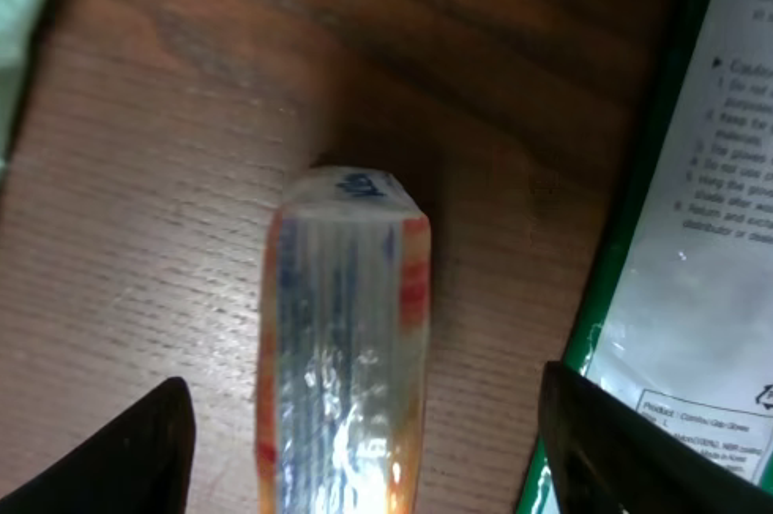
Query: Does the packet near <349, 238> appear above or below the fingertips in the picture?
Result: above
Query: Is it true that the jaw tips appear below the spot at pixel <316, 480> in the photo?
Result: no
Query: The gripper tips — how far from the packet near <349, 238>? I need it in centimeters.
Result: roughly 3.7 cm
